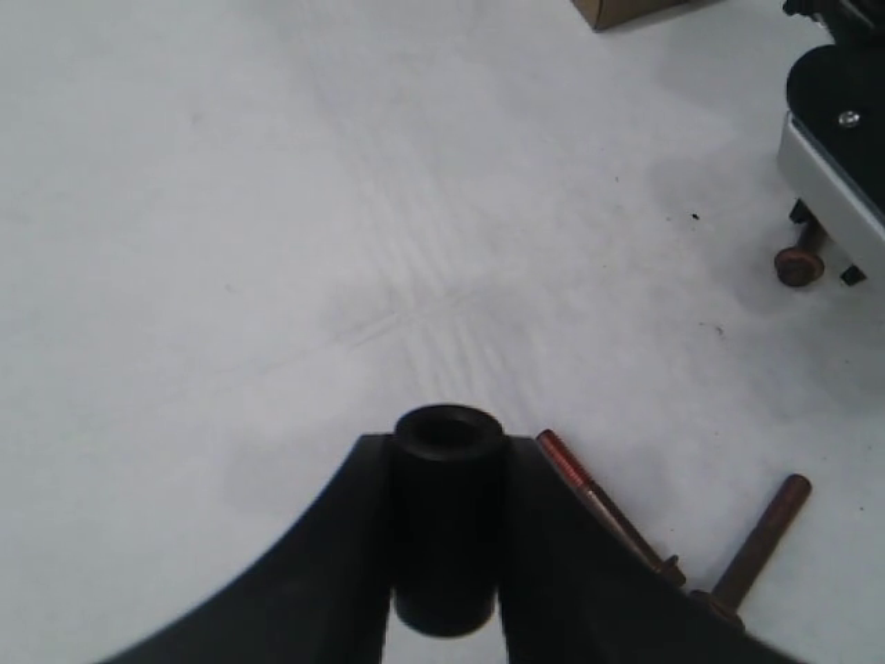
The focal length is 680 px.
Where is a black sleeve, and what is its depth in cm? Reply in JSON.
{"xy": [447, 540], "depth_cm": 10.6}
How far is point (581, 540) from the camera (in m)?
0.083
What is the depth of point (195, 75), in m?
0.384
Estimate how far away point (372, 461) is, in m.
0.103
